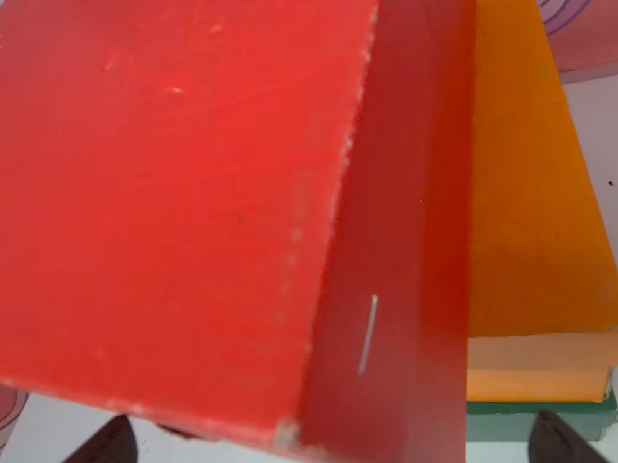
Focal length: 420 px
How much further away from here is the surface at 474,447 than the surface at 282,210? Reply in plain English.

That's about 277mm.

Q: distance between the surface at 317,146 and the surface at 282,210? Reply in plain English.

I'd say 14mm.

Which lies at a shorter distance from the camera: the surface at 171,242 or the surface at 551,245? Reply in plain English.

the surface at 171,242

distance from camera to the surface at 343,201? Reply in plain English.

About 72mm from the camera.

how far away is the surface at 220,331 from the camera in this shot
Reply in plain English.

It's 69mm away.

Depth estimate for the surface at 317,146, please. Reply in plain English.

Estimated at 80mm.

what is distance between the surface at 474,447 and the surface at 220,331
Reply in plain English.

Roughly 356mm.

